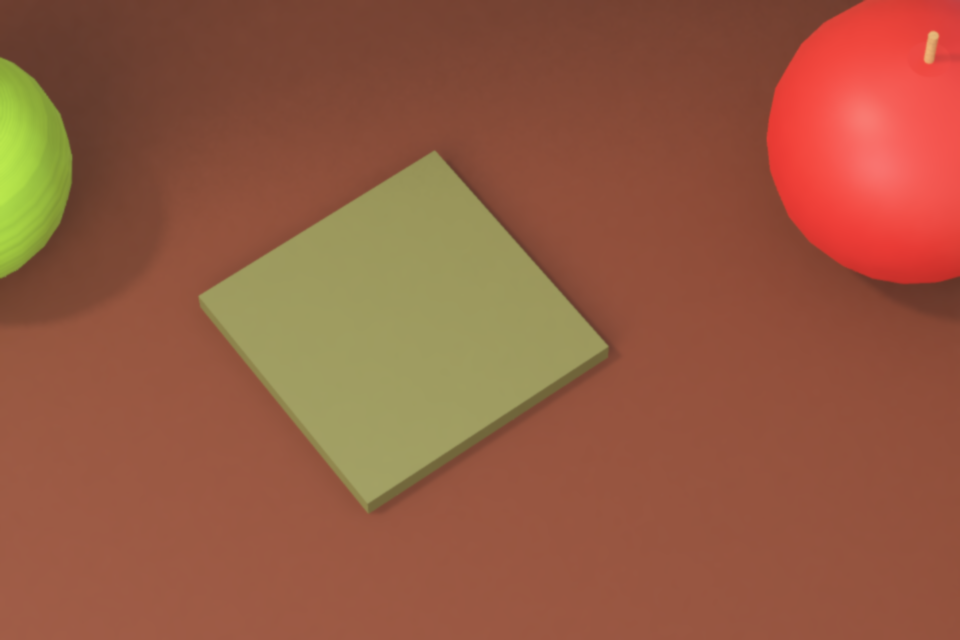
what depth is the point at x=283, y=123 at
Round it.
Roughly 87 cm
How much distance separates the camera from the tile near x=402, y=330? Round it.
Roughly 83 cm
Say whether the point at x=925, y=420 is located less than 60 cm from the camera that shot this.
No
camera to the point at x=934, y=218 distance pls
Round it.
Roughly 79 cm
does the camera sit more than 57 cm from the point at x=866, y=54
Yes
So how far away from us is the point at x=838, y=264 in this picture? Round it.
Roughly 84 cm
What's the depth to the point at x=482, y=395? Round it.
Roughly 82 cm
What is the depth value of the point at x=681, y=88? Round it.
Roughly 87 cm
